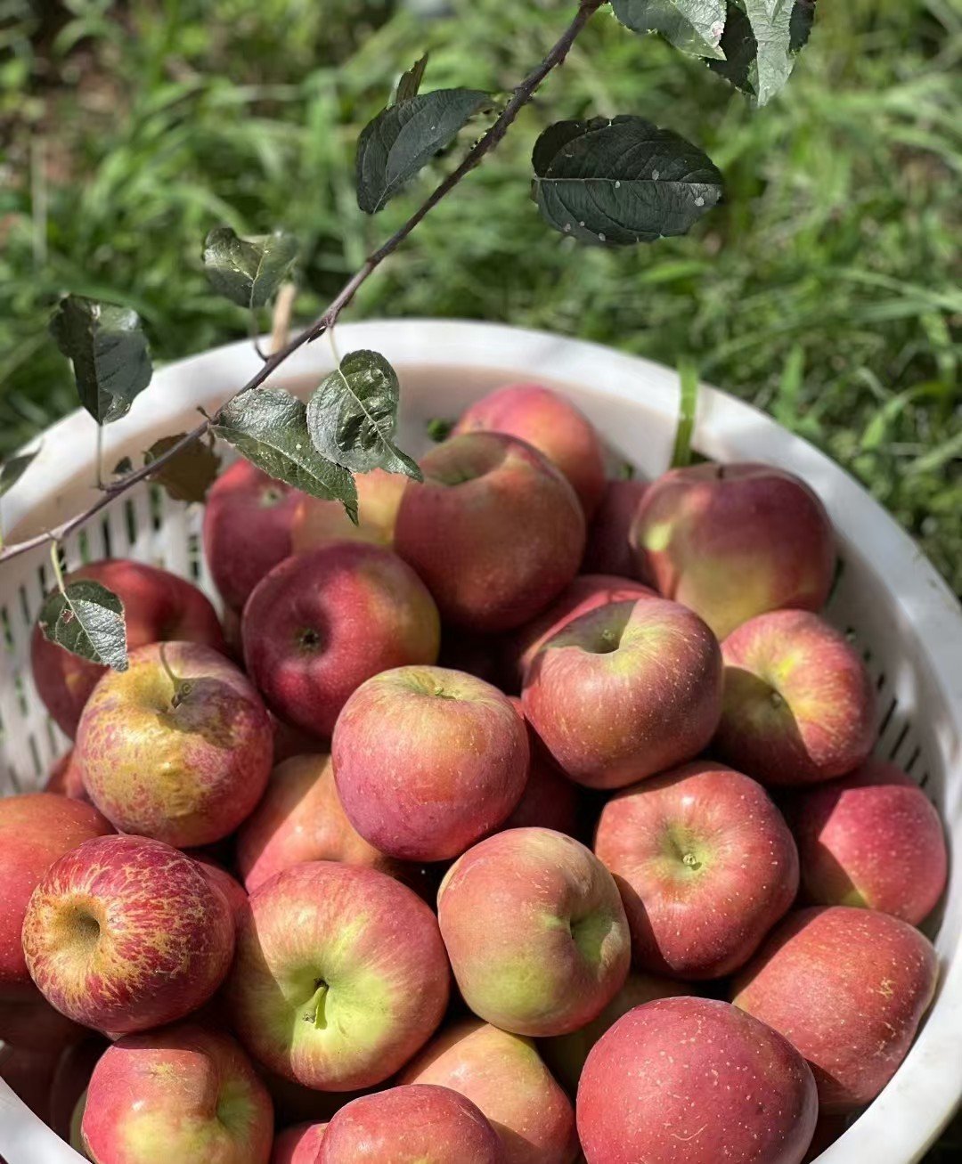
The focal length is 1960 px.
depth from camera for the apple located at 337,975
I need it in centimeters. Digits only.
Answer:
64.1
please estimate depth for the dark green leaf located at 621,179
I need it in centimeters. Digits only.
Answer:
61.4
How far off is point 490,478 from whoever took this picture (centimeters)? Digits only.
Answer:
73.0
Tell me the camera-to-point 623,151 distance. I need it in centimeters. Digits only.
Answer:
61.4
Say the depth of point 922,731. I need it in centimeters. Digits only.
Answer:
76.9
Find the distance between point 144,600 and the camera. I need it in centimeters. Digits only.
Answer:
75.0
